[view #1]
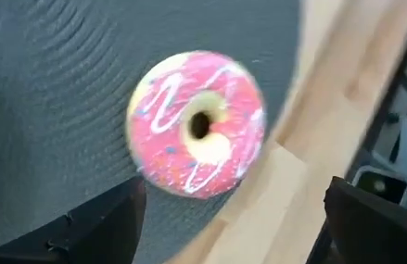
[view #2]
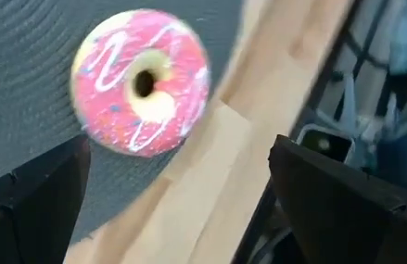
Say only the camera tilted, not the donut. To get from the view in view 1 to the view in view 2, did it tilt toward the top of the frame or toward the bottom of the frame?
toward the bottom of the frame

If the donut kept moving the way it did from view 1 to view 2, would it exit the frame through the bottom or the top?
the top

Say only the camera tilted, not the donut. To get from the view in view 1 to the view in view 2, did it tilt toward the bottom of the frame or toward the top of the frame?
toward the bottom of the frame

